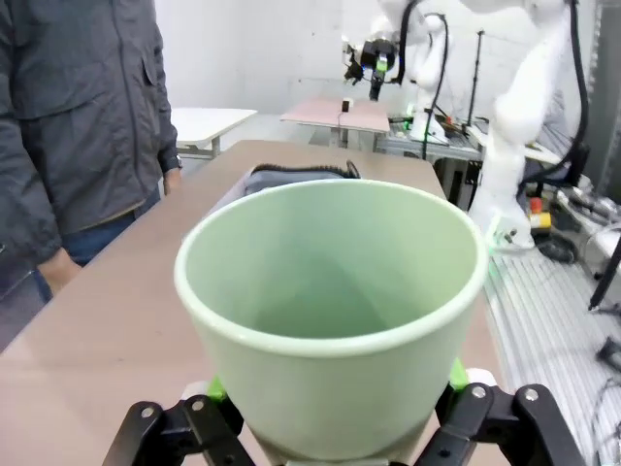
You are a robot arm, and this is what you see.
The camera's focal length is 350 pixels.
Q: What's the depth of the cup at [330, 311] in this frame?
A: 140 mm
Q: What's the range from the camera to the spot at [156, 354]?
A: 349 mm
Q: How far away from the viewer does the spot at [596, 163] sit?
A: 2628 mm
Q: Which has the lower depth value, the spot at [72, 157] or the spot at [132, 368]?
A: the spot at [132, 368]
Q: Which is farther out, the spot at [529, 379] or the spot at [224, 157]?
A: the spot at [224, 157]
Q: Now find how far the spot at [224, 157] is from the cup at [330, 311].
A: 827 mm
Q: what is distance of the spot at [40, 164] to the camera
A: 438 mm
